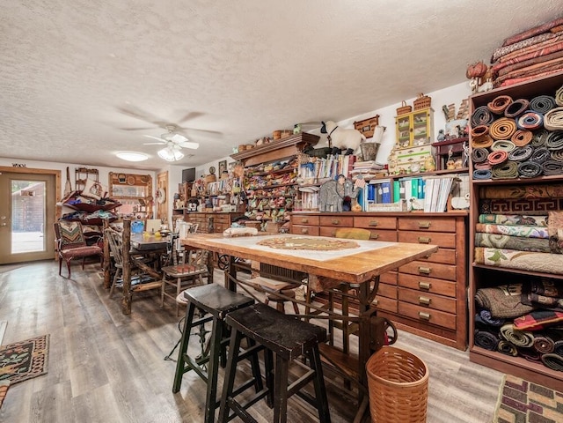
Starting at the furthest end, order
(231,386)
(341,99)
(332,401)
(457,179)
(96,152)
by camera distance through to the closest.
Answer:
1. (96,152)
2. (341,99)
3. (457,179)
4. (332,401)
5. (231,386)

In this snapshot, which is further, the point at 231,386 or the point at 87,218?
the point at 87,218

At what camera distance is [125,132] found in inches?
159

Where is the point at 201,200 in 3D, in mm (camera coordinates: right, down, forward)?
(-2034, -278, 6363)

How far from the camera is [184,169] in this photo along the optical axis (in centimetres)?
696

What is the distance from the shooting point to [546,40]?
1.69 metres

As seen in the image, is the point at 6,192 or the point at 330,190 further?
the point at 6,192

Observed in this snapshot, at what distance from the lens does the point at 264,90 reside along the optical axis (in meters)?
2.69

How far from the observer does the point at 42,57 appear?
2.06 m

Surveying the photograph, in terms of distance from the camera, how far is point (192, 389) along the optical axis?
1653 mm

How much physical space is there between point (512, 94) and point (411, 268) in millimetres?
1543

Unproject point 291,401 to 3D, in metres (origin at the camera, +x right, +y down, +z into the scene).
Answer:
(0.06, 1.17, 1.56)

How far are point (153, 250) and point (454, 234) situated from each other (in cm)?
320

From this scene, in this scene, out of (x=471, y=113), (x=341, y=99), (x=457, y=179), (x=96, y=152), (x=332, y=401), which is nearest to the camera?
(x=332, y=401)

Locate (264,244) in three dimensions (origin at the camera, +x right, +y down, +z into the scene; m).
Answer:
(-0.11, 0.20, 1.55)

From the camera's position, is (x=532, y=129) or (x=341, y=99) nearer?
(x=532, y=129)

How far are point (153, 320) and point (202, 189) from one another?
395 cm

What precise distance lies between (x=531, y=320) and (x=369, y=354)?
128 centimetres

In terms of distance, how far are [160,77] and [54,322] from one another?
108 inches

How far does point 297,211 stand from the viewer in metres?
3.49

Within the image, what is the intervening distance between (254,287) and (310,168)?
2.06m

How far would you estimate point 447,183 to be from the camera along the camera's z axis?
2.21m

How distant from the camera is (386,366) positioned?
1.43 m
